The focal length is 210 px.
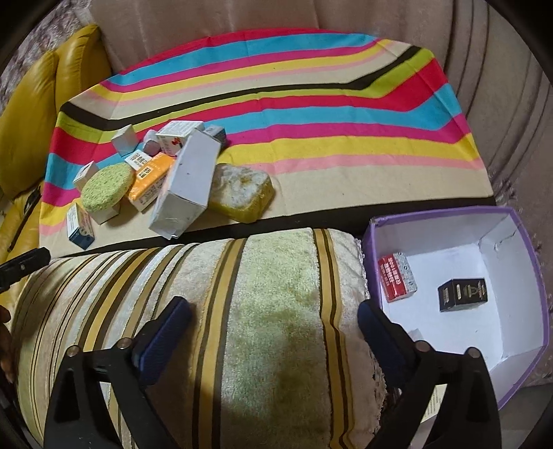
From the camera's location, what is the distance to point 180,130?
0.239 m

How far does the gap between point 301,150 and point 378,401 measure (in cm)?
26.8

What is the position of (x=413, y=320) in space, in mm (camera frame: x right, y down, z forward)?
(190, 110, 228)

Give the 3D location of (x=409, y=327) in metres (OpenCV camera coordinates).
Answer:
(0.183, 0.117, 0.224)

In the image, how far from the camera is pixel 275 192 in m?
0.217

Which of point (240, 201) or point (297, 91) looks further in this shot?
point (297, 91)

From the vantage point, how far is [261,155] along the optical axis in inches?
9.90

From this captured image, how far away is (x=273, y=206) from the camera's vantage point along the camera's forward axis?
20.8 cm

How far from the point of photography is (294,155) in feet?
0.812

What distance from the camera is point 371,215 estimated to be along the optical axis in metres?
0.194

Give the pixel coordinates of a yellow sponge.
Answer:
[242, 191]

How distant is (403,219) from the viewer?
0.184 meters

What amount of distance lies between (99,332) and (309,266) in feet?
0.486

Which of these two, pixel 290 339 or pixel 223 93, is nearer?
pixel 290 339

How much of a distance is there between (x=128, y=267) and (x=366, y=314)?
17.3 centimetres

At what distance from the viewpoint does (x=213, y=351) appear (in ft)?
0.304

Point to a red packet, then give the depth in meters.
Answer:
(396, 278), 0.233 meters

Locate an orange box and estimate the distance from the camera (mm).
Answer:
(150, 181), 211 mm

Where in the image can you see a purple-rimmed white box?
(525, 276)

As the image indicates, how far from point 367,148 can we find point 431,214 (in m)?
0.124

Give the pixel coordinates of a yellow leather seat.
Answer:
[24,114]

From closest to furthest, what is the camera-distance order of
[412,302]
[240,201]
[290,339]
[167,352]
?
[167,352] < [290,339] < [240,201] < [412,302]

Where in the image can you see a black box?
(463, 294)
